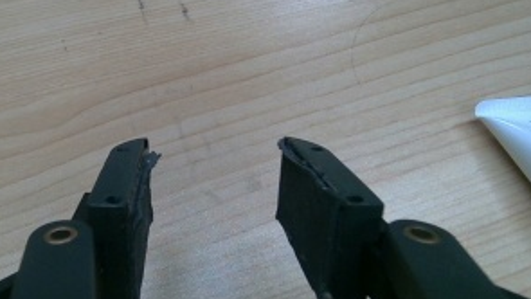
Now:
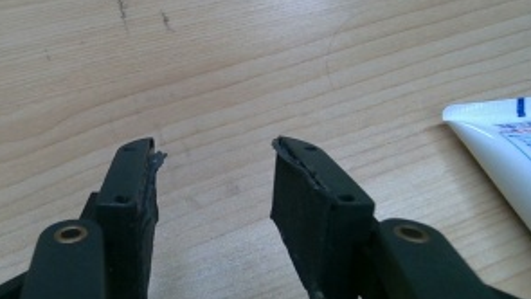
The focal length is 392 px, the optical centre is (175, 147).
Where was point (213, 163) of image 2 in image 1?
[234, 157]
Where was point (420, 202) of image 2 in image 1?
[450, 201]
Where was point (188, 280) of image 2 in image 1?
[208, 276]
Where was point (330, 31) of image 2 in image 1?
[355, 23]
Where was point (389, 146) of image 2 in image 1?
[418, 143]
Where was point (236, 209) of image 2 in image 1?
[258, 205]
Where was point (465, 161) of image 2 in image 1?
[498, 159]
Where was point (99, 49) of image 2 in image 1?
[117, 40]
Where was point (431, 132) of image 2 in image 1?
[462, 128]
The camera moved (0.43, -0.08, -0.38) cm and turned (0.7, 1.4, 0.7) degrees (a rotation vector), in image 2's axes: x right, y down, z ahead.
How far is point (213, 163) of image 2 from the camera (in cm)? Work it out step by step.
In image 1: (234, 157)
Lens distortion: small
Corrected for the turn = (234, 157) rotated by (-0.7, -1.4, -0.7) degrees = (224, 161)
Disparity in x = 224 - 213 = 11 px
Pixels from centre = 224 - 175 = 49 px
Depth = (focal length × move right - pixels from centre × move ahead) / disparity = (392 × 0.43 - 49 × (-0.38)) / 11 = (168.56 - (-18.62)) / 11 = 187.18 / 11 = 17.0 cm
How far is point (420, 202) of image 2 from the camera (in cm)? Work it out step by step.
In image 1: (450, 201)
Lens distortion: small
Corrected for the turn = (450, 201) rotated by (-0.7, -1.4, -0.7) degrees = (437, 202)
Disparity in x = 437 - 420 = 17 px
Pixels from centre = 437 - 175 = 262 px
Depth = (focal length × move right - pixels from centre × move ahead) / disparity = (392 × 0.43 - 262 × (-0.38)) / 17 = (168.56 - (-99.56)) / 17 = 268.12 / 17 = 15.8 cm
